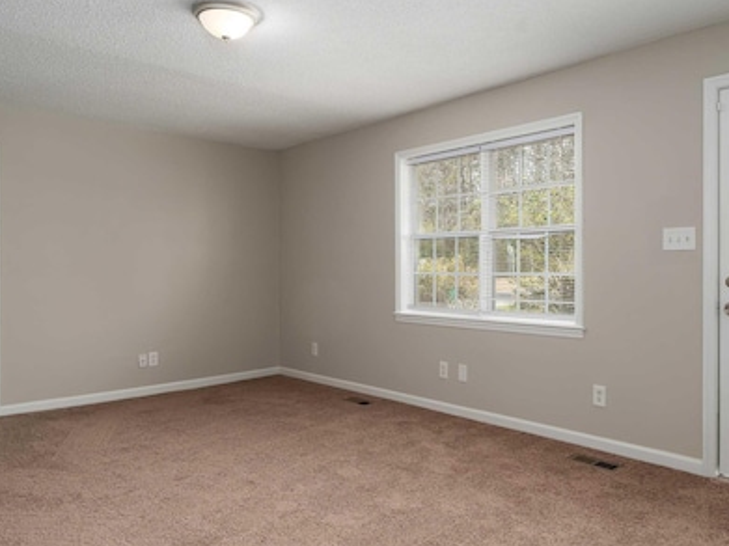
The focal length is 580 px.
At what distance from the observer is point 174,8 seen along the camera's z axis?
3003mm

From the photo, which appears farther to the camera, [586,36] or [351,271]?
[351,271]

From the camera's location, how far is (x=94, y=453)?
3760 mm

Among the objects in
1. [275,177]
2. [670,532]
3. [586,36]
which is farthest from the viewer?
[275,177]

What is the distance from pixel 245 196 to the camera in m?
6.19

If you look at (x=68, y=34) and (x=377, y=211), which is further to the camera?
(x=377, y=211)

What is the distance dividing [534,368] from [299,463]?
169cm

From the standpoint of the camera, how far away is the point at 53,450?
3.86 metres

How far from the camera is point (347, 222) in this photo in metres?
5.53

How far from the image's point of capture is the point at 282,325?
6.43m

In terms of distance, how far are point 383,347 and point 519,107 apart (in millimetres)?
2346

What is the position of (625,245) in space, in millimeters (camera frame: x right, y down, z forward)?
(1593, -172, 3416)

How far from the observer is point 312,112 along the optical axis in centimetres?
490

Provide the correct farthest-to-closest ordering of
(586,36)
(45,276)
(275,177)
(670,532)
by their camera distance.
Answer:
(275,177), (45,276), (586,36), (670,532)

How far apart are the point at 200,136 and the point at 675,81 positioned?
4282 millimetres

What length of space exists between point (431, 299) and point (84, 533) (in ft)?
10.1

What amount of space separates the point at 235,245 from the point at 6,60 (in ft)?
8.92

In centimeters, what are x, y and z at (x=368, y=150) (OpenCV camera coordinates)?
(5, -113, 531)

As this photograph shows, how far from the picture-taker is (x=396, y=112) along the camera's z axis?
192 inches

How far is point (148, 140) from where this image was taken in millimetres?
5547

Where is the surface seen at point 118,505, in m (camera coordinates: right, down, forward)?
(-1.19, 1.13, 2.91)

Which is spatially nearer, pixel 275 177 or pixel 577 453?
pixel 577 453

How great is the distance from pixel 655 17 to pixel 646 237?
1.20 meters
